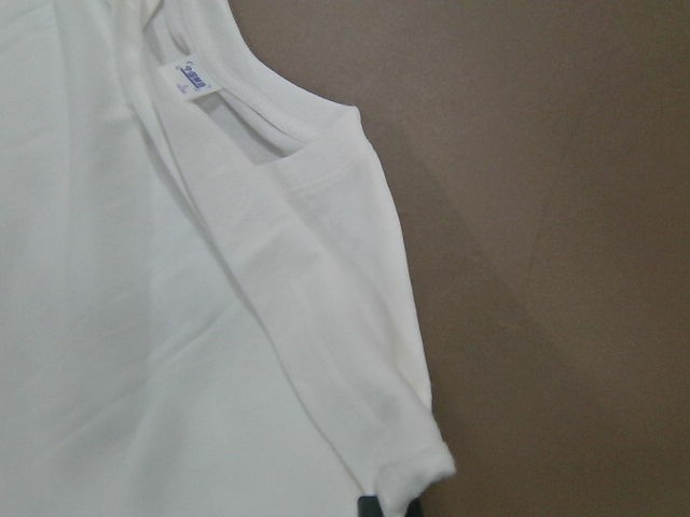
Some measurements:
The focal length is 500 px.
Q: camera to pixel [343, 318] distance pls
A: Around 20.5 centimetres
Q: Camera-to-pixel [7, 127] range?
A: Around 29.2 centimetres
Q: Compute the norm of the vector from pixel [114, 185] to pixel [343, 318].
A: Around 15.3 centimetres
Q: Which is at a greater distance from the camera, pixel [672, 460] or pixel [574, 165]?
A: Pixel [574, 165]
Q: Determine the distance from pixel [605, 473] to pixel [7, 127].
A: Around 35.8 centimetres
